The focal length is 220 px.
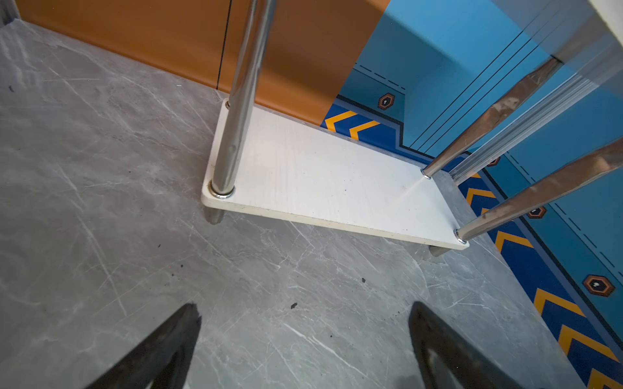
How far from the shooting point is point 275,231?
33.8 cm

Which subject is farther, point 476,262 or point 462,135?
point 476,262

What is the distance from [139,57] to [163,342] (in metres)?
0.560

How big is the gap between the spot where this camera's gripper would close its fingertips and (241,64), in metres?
0.158

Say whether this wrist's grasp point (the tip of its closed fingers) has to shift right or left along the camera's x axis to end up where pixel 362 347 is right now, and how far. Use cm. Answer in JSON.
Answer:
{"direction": "right", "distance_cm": 8.0}

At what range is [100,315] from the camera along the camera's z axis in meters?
0.205

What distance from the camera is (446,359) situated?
0.072m

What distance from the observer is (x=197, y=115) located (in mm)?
405

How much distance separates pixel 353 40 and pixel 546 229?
2.331ft

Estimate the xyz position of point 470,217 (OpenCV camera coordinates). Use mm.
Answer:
(510, 77, 664)

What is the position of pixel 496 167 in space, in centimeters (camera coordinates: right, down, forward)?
(65.5, -7.3, 73.8)

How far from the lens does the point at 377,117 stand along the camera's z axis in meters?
0.621

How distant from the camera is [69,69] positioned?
0.342m

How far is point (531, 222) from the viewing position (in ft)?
2.082

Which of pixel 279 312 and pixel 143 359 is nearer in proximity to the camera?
pixel 143 359

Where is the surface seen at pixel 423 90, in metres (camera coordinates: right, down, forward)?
(0.316, -0.246, 0.574)

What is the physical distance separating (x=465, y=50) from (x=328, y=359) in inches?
25.76

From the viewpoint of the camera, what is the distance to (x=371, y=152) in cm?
47.6

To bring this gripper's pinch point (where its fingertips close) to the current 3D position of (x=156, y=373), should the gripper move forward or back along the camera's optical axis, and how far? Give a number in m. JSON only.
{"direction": "back", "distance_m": 0.024}

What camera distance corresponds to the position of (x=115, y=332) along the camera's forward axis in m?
0.203

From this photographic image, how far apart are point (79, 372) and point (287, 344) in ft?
0.613

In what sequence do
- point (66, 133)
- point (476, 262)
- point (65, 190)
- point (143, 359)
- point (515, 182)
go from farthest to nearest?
point (515, 182), point (476, 262), point (66, 133), point (65, 190), point (143, 359)

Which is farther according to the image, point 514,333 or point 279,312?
point 514,333

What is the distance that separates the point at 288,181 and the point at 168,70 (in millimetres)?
382

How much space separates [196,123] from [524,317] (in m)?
0.800

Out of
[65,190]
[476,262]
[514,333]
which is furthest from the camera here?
[476,262]

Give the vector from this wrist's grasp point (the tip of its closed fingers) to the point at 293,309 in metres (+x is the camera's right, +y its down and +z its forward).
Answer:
(-0.013, 0.094, 0.191)
